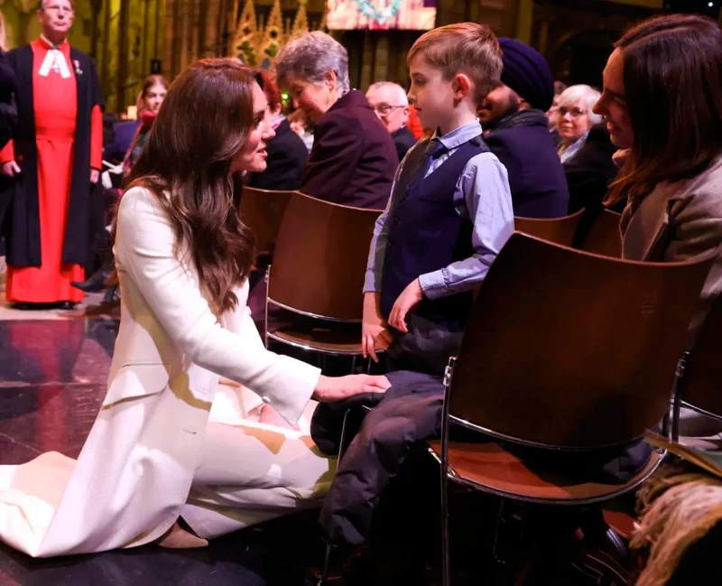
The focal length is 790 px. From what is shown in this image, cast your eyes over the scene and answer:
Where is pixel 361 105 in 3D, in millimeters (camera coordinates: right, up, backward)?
(2, 740, -3117)

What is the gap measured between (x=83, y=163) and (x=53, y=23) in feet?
2.58

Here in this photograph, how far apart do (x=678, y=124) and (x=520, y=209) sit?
1.24 m

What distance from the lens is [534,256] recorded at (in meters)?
1.32

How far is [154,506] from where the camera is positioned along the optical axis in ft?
5.98

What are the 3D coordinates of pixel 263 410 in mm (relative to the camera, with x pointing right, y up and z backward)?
(-279, -338, -2277)

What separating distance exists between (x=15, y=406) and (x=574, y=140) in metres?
3.37

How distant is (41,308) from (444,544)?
145 inches

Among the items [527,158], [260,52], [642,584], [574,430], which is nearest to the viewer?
[642,584]

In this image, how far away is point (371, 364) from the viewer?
277 cm

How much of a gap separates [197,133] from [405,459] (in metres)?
0.85

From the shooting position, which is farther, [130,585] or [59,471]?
[59,471]

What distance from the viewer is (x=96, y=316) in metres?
4.48

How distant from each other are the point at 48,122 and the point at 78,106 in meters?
0.19

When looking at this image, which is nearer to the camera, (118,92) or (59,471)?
(59,471)

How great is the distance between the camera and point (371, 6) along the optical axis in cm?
832

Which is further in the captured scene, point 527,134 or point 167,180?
point 527,134

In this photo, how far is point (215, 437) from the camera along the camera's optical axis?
1.94 m

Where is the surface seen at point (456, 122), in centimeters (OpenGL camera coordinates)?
(24, 42, -197)

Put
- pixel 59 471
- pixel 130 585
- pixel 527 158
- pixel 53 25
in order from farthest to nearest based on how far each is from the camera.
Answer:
pixel 53 25
pixel 527 158
pixel 59 471
pixel 130 585

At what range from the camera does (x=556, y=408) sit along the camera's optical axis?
1.41m

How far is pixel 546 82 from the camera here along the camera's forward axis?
3150mm

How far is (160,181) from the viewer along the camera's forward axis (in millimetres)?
1772
